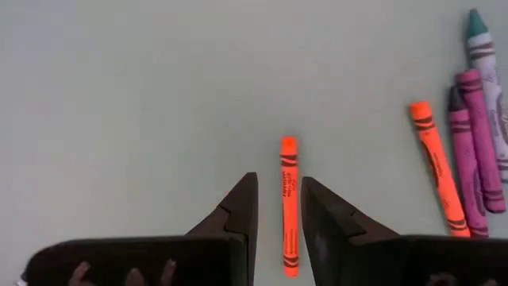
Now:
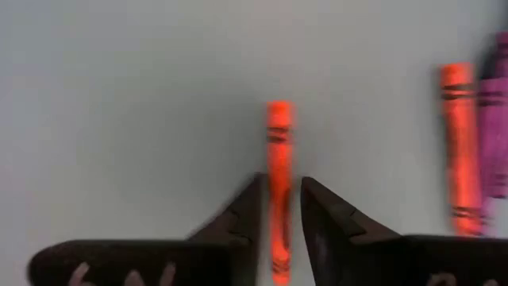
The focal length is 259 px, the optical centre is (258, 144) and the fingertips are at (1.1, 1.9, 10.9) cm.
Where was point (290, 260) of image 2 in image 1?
[298, 259]
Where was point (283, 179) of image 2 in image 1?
[294, 196]
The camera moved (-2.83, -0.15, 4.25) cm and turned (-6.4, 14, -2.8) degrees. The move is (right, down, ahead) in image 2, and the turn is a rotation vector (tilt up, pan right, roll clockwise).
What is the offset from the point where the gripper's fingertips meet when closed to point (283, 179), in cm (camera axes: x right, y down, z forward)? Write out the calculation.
Same point in image 1: (294, 196)
Lens distortion: small
With the camera's turn undone = (294, 196) rotated by (6.4, -14, 2.8) degrees = (228, 166)
Shift in x = 228 − 283 = -55 px
Pixels from centre = 228 − 258 = -30 px
Depth = (focal length × move right − pixels from centre × move ahead) / shift = (259 × (-2.83) − (-30) × 4.25) / (-55) = (-732.97 − (-127.5)) / (-55) = -605.47 / (-55) = 11.0 cm
Right of the camera = (x − centre x) × depth / focal length = (283 − 258) × 11.0 / 259 = 1.1 cm
Down from the camera = (y − centre y) × depth / focal length = (179 − 144) × 11.0 / 259 = 1.5 cm
Offset = (right, down, depth) − fingertips = (1.1, 1.5, 11.0) − (1.1, 1.9, 10.9) = (0.0, -0.4, 0.1) cm
If I closed now, would that point be between the fingertips? yes
